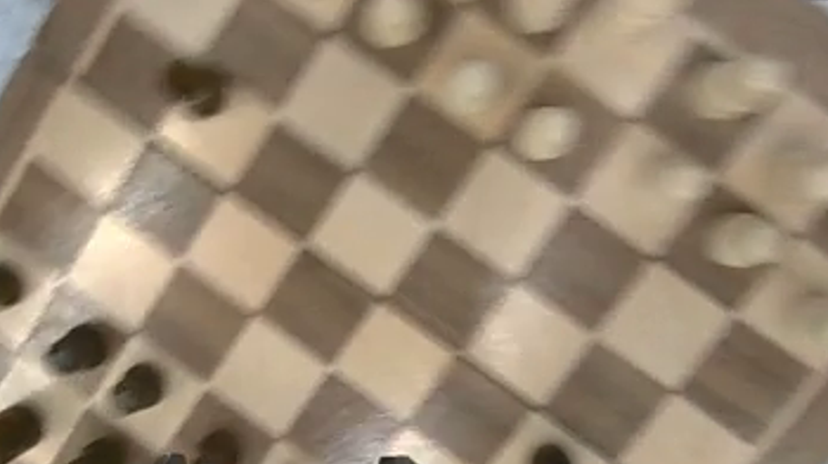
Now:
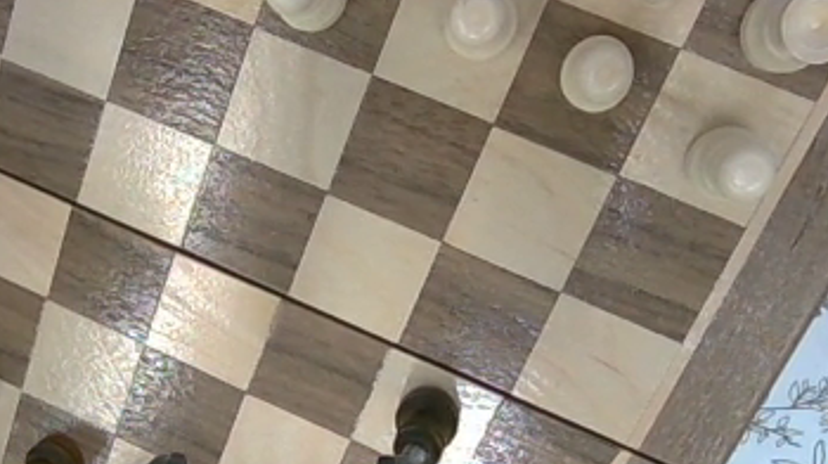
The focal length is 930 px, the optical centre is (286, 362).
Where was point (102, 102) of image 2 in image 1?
[349, 173]
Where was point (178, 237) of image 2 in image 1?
[381, 291]
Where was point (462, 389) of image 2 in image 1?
[579, 452]
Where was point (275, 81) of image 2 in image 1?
[492, 189]
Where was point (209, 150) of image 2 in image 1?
[426, 229]
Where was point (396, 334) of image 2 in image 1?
[538, 400]
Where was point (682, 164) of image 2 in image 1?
[781, 316]
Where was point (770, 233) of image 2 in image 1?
out of view
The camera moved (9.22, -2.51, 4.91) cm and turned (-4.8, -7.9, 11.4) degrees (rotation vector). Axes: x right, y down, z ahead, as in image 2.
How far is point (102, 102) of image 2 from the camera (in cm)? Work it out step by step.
In image 1: (349, 173)
Lens distortion: small
Without the rotation = (349, 173) rotated by (4.8, 7.9, -11.4) degrees = (433, 65)
Parallax in x = 433 − 102 = 331 px
Pixels from centre = 433 − 286 = 147 px
Depth = (focal length × move right − pixels from centre × move ahead) ÷ parallax = (930 × 9.22 − 147 × 4.91) ÷ 331 = (8574.6 − 721.77) ÷ 331 = 7852.83 ÷ 331 = 23.7 cm
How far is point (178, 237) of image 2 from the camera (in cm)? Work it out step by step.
In image 1: (381, 291)
Lens distortion: small
Without the rotation = (381, 291) rotated by (4.8, 7.9, -11.4) degrees = (490, 179)
Parallax in x = 490 − 178 = 312 px
Pixels from centre = 490 − 286 = 204 px
Depth = (focal length × move right − pixels from centre × move ahead) ÷ parallax = (930 × 9.22 − 204 × 4.91) ÷ 312 = (8574.6 − 1001.64) ÷ 312 = 7572.96 ÷ 312 = 24.3 cm
